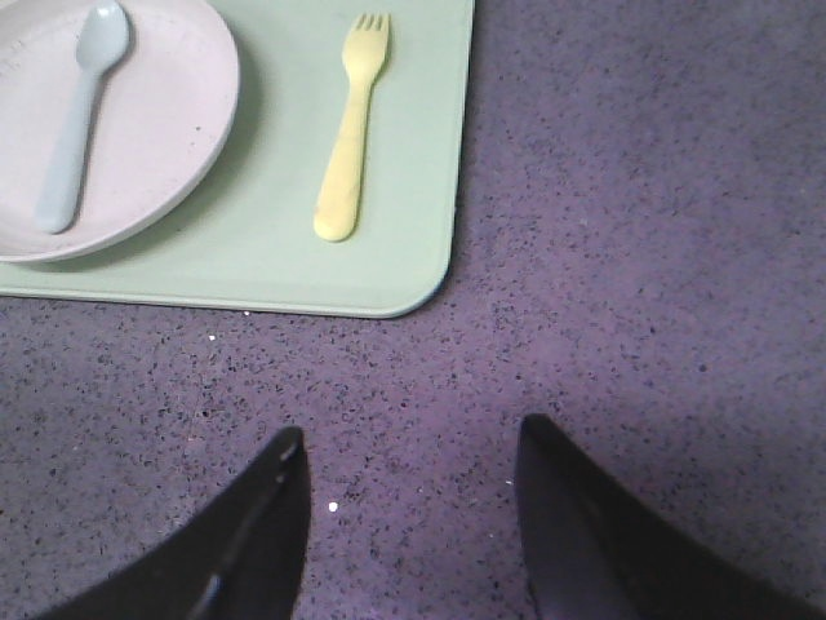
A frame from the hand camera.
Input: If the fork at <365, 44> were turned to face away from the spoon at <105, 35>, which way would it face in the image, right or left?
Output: right
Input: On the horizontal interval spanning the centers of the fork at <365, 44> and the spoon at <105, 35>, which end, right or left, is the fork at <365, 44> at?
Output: right
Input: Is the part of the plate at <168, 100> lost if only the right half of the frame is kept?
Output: yes
